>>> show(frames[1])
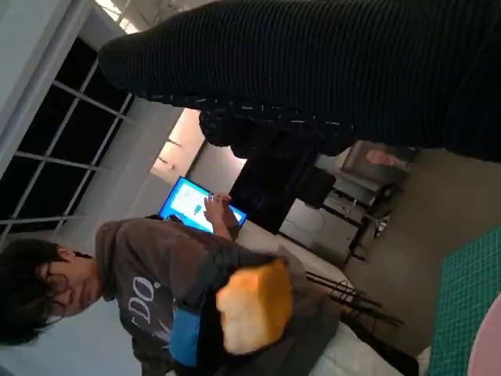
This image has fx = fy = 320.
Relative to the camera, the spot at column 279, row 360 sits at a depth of 0.600m.
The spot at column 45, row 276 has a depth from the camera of 0.653m.
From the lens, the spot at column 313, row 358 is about 0.617m away.
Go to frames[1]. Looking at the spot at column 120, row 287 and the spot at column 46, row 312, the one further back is the spot at column 120, row 287.
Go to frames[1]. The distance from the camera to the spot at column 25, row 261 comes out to 0.641m.
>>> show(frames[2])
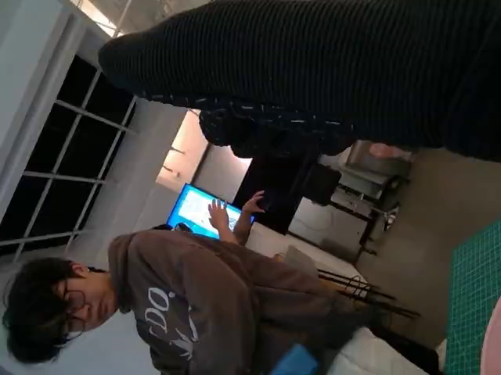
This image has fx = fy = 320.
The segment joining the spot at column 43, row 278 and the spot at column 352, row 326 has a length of 0.674m.
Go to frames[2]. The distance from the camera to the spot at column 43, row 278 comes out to 0.678m.
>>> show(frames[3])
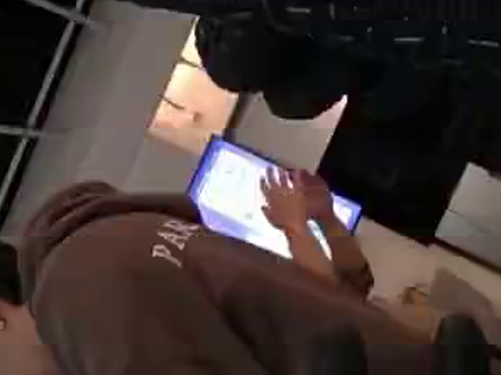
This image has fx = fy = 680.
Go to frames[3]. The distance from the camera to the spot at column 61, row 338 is 0.562m.
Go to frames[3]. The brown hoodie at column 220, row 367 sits 0.519m from the camera.
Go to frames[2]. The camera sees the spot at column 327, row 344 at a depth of 0.660m.
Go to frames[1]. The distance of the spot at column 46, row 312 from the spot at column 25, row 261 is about 0.112m.
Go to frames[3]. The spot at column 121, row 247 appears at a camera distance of 0.585m.
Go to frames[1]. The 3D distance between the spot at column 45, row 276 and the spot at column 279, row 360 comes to 0.505m.
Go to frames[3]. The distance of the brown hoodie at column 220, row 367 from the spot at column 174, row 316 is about 0.054m.
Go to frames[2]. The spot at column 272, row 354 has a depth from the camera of 0.674m.
